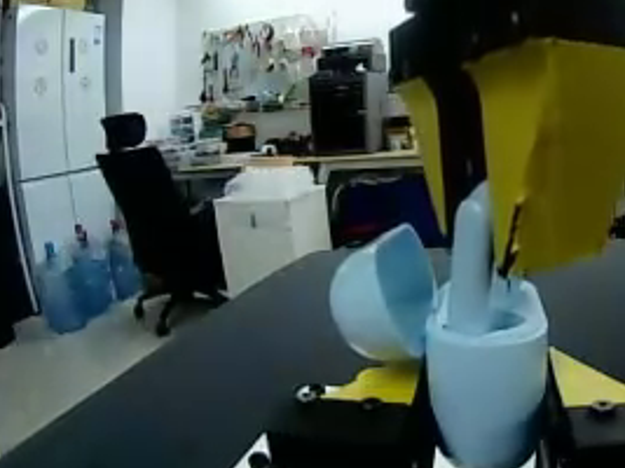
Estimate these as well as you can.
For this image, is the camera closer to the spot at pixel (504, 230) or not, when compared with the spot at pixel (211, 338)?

Yes

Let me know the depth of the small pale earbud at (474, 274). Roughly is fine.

8 cm

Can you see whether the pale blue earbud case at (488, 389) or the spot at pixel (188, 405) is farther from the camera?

The spot at pixel (188, 405)

